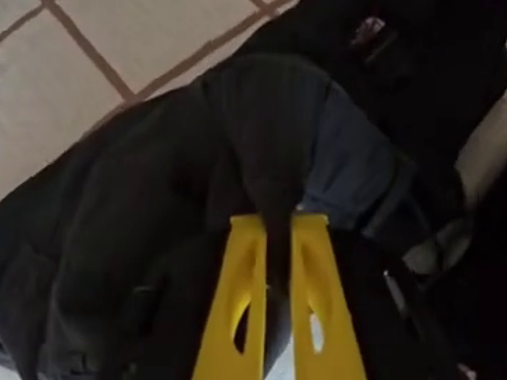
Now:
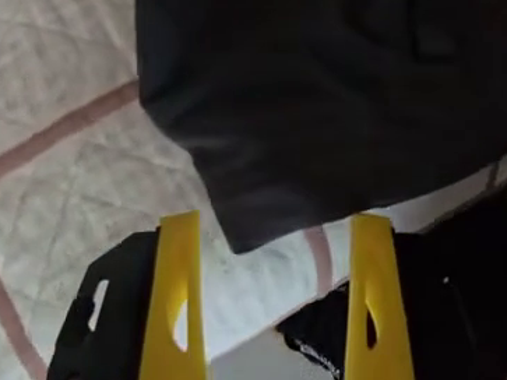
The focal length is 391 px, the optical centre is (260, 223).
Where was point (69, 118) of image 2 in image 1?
out of view
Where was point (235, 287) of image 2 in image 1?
out of view
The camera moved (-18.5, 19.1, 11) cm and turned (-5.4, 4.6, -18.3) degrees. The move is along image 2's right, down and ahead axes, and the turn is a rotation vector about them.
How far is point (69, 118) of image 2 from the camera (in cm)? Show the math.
Same point in image 1: out of view, so can't triangulate
Depth by eye ≈ 23.5 cm
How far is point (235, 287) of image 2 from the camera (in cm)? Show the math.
Same point in image 1: out of view, so can't triangulate
Depth by eye ≈ 26.0 cm
